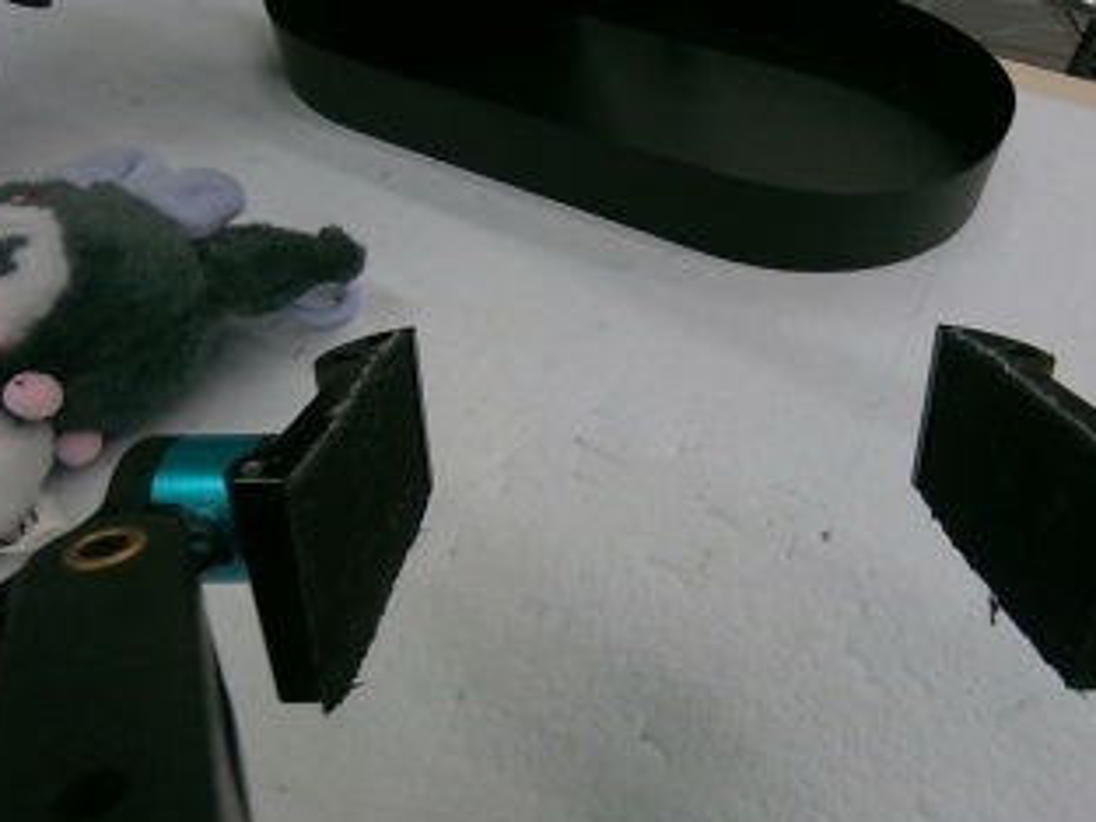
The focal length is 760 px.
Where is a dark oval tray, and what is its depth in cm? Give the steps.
Position in the image: (779, 134)
Edge pixels: (372, 134), (1003, 134)
Apparent size = 1003 - 372 = 631 px
Actual size: about 22.7 cm
Depth = focal length * actual size / apparent size = 760 * 22.7 / 631 = 27.3 cm
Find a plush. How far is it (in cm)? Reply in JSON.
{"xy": [43, 344], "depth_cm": 15.5}
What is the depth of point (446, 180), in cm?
26.8
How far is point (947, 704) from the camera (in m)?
0.155
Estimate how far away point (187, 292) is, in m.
0.174
